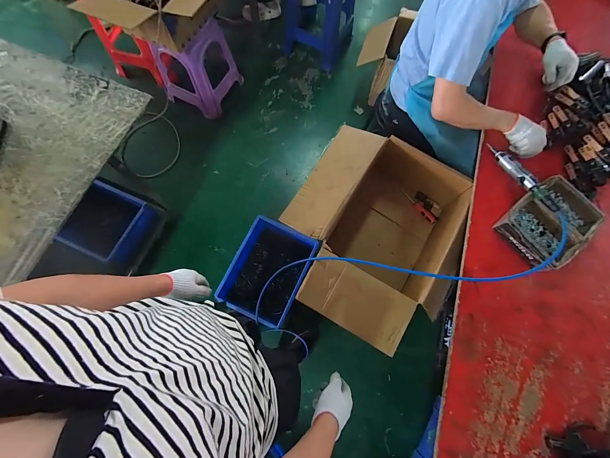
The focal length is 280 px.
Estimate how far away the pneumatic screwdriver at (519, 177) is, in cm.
82.4
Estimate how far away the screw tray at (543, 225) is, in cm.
79.7
